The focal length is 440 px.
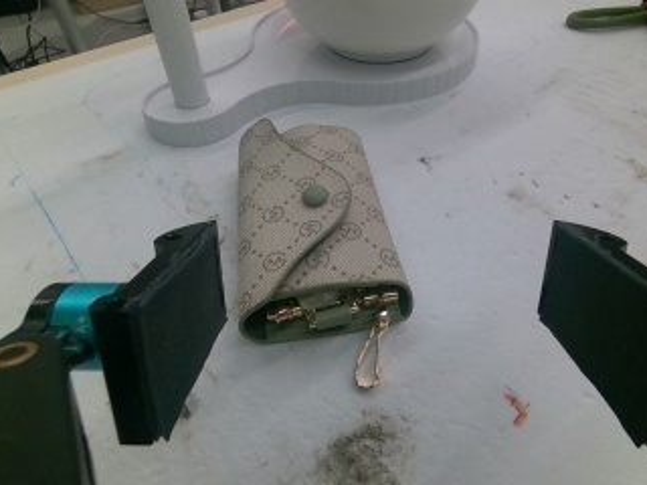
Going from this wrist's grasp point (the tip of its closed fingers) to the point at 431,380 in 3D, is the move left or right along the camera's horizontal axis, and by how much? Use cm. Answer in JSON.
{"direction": "right", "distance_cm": 2.3}

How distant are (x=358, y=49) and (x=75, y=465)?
0.896 feet

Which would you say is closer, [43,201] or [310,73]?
[43,201]

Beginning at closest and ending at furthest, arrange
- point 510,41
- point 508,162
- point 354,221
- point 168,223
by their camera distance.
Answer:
point 354,221, point 168,223, point 508,162, point 510,41

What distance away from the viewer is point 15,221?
21.8 centimetres

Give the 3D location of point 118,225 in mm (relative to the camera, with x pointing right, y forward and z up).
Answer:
(-97, 212, 8)

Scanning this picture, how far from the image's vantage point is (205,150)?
0.827 feet

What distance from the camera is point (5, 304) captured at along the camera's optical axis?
0.601ft

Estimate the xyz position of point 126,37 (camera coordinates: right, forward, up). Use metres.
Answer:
(-0.847, 1.922, 0.885)

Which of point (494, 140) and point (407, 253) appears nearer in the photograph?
point (407, 253)

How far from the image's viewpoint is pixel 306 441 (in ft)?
0.460

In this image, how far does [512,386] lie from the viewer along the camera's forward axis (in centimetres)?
14.9

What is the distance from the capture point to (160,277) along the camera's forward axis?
0.078 m

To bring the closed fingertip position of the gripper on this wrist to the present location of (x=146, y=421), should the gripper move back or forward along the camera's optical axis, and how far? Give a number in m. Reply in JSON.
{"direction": "back", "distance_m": 0.040}

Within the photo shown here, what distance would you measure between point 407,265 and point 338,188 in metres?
0.045

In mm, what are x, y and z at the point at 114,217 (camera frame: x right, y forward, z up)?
(-101, 216, 12)

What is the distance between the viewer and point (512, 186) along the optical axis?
221mm

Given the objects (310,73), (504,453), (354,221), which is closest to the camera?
(504,453)

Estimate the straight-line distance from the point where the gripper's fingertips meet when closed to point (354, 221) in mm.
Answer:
61

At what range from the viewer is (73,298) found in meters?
0.079

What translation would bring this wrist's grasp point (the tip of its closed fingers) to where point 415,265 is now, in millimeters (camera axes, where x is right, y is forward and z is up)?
(25, 75, -2)

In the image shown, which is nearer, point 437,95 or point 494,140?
point 494,140

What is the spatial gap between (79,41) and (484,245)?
5.770ft

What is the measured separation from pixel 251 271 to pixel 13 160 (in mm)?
184

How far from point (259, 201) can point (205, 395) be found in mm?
76

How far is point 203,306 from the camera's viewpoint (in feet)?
0.307

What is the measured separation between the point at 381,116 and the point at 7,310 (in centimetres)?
21.4
